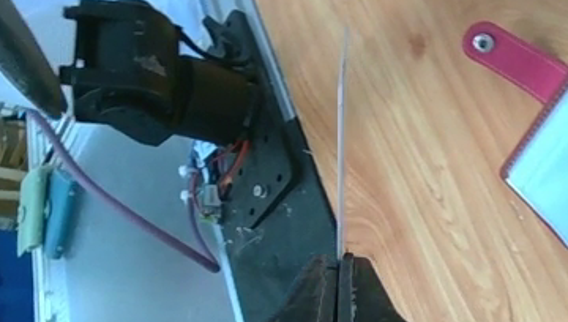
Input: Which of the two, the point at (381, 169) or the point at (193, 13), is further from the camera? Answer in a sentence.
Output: Of the point at (381, 169) and the point at (193, 13), the more remote from the camera is the point at (193, 13).
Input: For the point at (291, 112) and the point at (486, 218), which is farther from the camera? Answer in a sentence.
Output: Depth comparison of the point at (291, 112) and the point at (486, 218): the farther is the point at (291, 112).
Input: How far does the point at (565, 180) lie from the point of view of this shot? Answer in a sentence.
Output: The distance between the camera and the point at (565, 180) comes out to 300 mm.
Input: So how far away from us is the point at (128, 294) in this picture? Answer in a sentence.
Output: From the lens, the point at (128, 294) is about 704 mm away.
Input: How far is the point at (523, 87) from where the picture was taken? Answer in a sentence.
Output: The image puts the point at (523, 87) at a depth of 333 mm.
